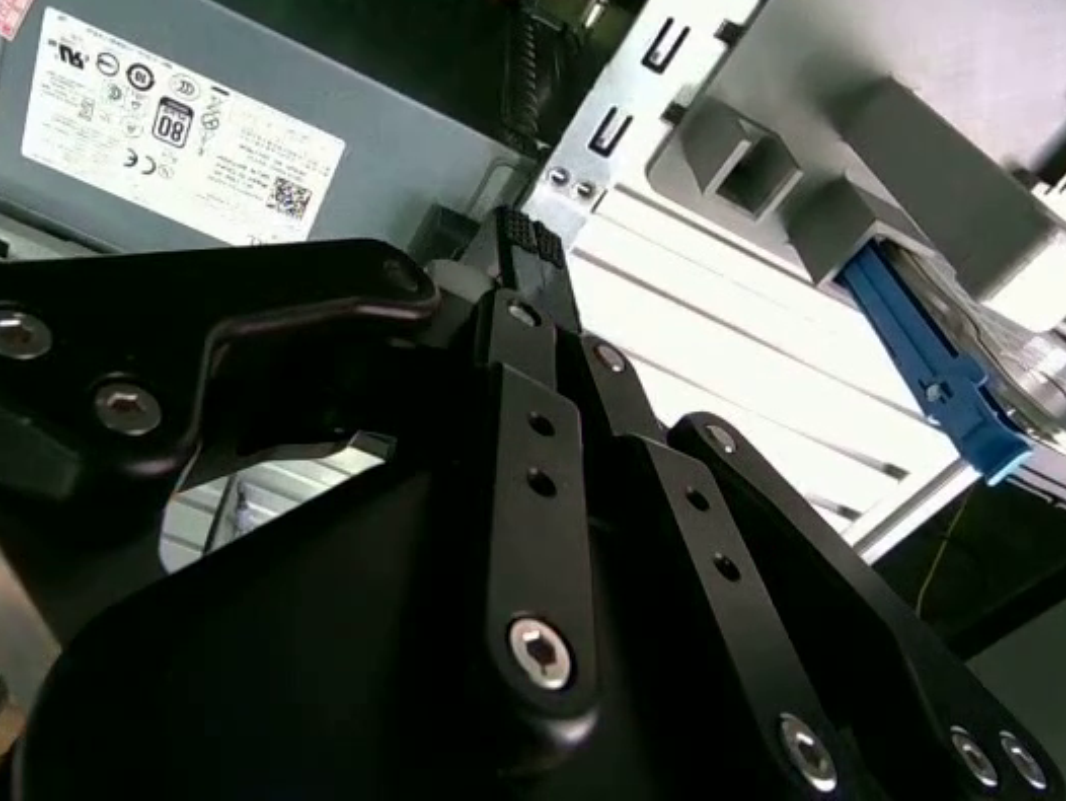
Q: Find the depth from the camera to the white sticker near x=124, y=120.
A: 204 millimeters
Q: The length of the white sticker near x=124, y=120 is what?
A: 77 millimeters
